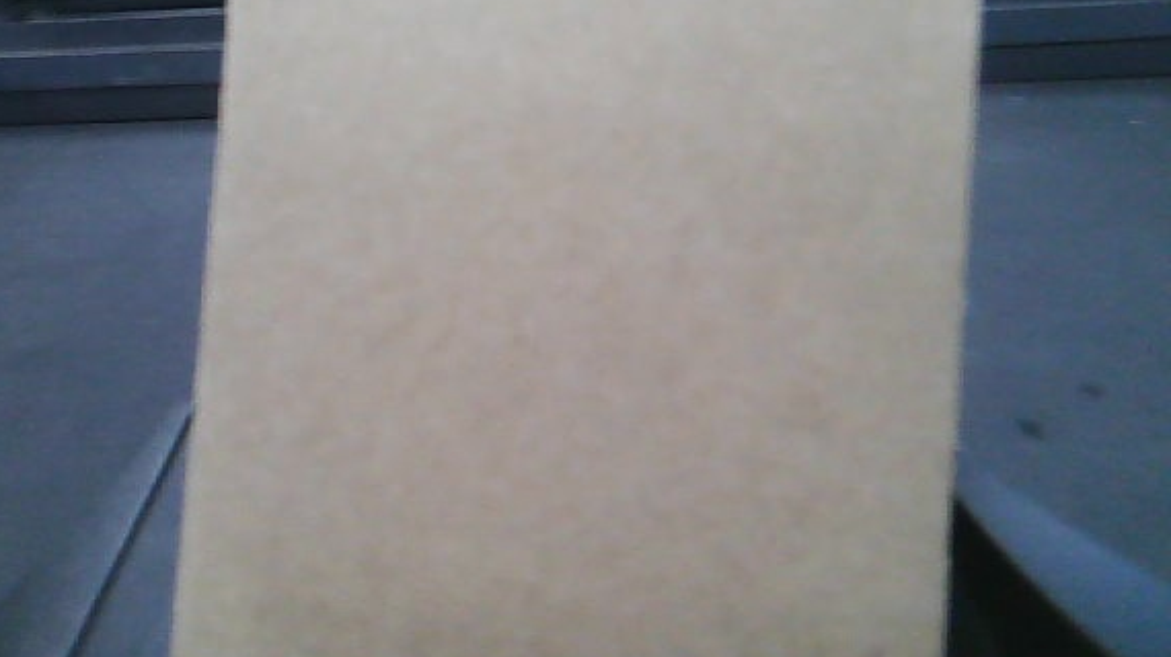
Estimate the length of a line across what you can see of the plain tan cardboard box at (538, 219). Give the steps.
Actual span ≈ 5.8 cm
Edge pixels: (214, 200), (966, 245)
Span in the image = sqrt((966 - 214)^2 + (245 - 200)^2) = 753 px
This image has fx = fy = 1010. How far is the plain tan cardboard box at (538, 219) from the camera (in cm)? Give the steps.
Distance = focal length * actual span / span in the image = 1010 * 5.8 / 753 = 7.8 cm
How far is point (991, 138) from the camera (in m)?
0.91
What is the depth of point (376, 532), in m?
0.08
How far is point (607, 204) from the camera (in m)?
0.08
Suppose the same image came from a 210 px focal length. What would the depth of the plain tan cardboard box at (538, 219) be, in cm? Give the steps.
Distance = focal length * actual span / span in the image = 210 * 5.8 / 753 = 1.6 cm
